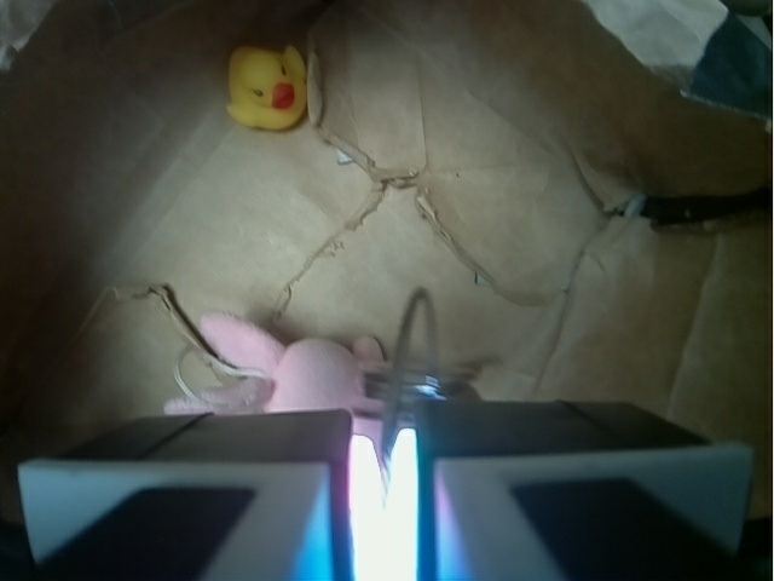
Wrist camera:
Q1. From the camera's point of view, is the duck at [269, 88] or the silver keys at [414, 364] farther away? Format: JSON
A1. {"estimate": "silver keys"}

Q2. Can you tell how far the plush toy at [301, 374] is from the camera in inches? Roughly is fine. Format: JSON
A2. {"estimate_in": 5}

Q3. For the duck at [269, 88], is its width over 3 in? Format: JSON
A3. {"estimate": false}

